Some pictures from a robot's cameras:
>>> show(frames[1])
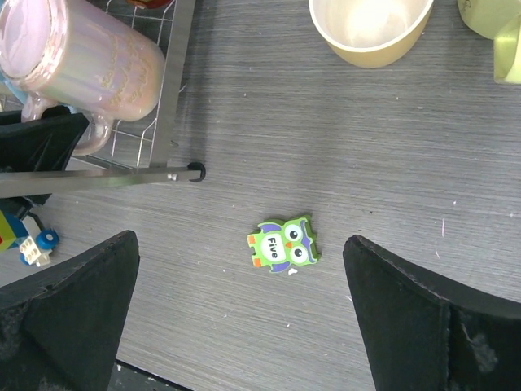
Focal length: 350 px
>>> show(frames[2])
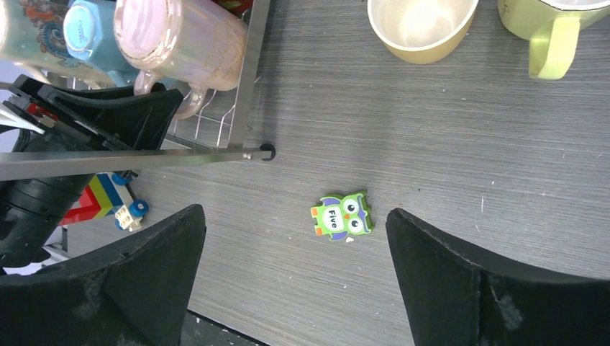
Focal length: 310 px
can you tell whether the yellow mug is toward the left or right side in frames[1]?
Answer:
Right.
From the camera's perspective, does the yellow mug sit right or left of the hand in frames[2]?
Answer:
Right.
